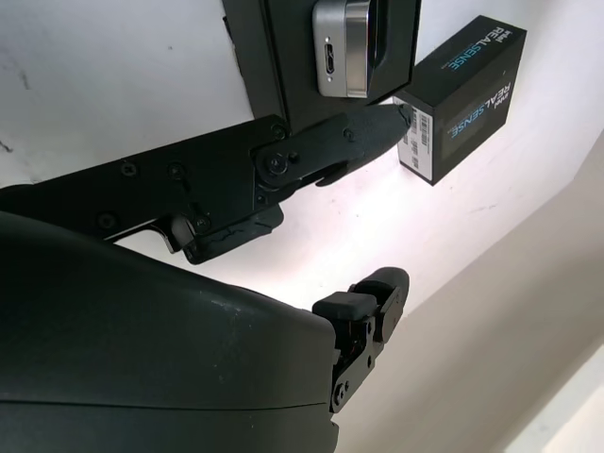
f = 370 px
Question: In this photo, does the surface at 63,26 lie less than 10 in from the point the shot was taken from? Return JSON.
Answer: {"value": true}

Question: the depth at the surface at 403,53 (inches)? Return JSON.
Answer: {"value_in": 7.6}

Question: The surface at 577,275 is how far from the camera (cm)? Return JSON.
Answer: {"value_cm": 95.1}

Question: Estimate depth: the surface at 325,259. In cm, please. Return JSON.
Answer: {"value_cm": 35.8}

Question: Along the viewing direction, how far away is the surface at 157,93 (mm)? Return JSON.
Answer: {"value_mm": 170}

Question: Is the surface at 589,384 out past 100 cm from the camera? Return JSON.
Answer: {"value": false}

